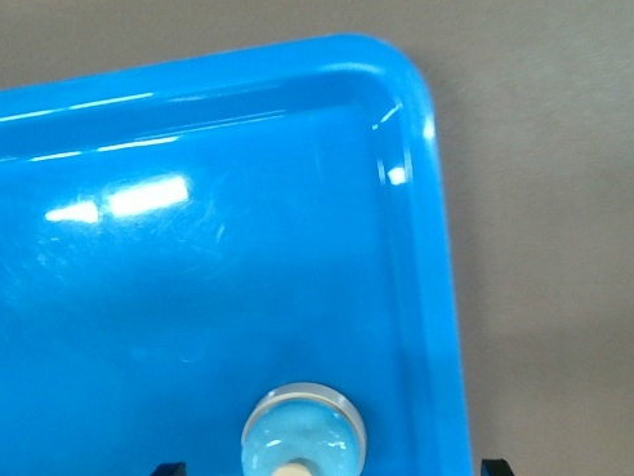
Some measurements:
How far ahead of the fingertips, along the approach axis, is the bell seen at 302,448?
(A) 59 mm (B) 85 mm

(A)

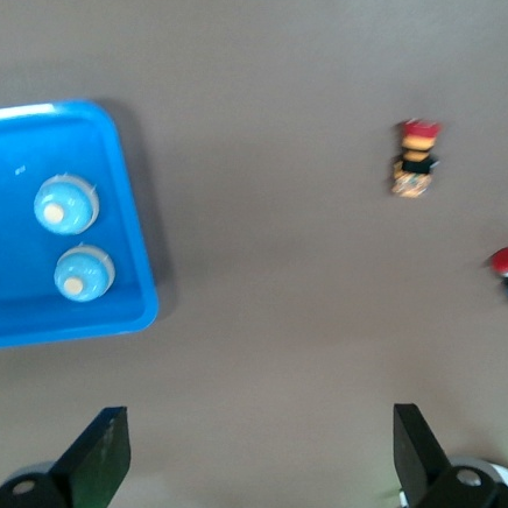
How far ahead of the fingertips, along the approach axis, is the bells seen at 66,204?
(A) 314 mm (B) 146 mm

(A)

